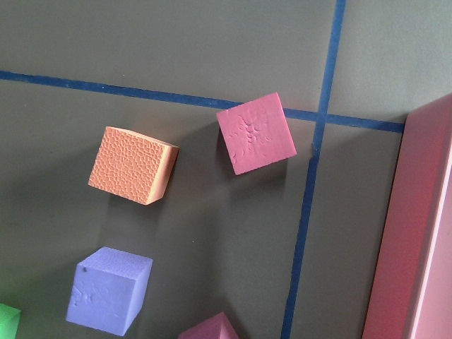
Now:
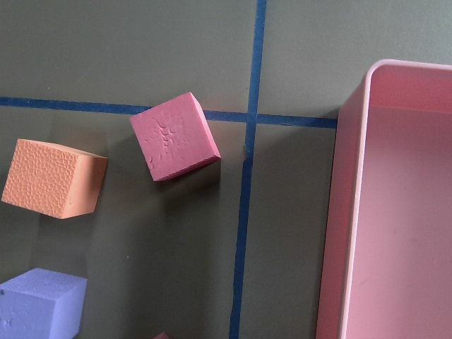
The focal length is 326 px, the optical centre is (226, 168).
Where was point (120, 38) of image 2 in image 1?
[197, 30]
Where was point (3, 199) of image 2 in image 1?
[89, 183]
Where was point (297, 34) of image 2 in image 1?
[373, 38]
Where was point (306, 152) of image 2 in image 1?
[371, 154]
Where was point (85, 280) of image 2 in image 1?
[151, 260]
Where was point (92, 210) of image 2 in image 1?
[162, 196]
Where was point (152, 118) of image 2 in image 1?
[238, 115]
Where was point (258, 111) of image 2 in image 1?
[328, 112]
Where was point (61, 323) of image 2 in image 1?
[135, 299]
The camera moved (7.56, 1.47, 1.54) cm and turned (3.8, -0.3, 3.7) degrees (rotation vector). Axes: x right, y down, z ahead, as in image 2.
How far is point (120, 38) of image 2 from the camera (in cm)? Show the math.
Same point in image 1: (197, 30)
Lens distortion: small
Without the rotation = (197, 30) rotated by (-3.8, 0.3, -3.7) degrees = (191, 57)
Parallax in x = 191 - 120 = 71 px
Pixels from centre = 191 - 226 = -35 px
Depth = (focal length * move right - pixels from centre * move ahead) / parallax = (326 * 7.56 - (-35) * 1.54) / 71 = (2464.56 - (-53.9)) / 71 = 2518.46 / 71 = 35.5 cm
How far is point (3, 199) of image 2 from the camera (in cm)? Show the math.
Same point in image 1: (89, 183)
Lens distortion: small
Without the rotation = (89, 183) rotated by (-3.8, 0.3, -3.7) degrees = (92, 214)
Parallax in x = 92 - 3 = 89 px
Pixels from centre = 92 - 226 = -134 px
Depth = (focal length * move right - pixels from centre * move ahead) / parallax = (326 * 7.56 - (-134) * 1.54) / 89 = (2464.56 - (-206.36)) / 89 = 2670.92 / 89 = 30.0 cm
